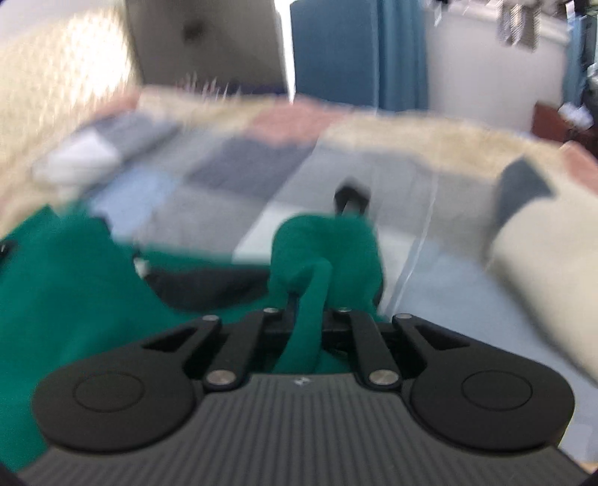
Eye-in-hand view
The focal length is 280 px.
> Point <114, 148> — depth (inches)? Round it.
The camera is separated from point <114, 148> by 16 in.
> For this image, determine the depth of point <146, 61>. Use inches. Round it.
In this image, the depth of point <146, 61> is roughly 37 in.
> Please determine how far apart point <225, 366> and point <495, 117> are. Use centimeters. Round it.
As the crow flies, point <225, 366> to point <495, 117> is 242 cm.
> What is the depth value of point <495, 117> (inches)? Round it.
The distance between the lens and point <495, 117> is 65 in.
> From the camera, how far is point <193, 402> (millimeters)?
Point <193, 402> appears at a camera distance of 49 mm.
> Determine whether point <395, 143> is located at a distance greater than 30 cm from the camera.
Yes.
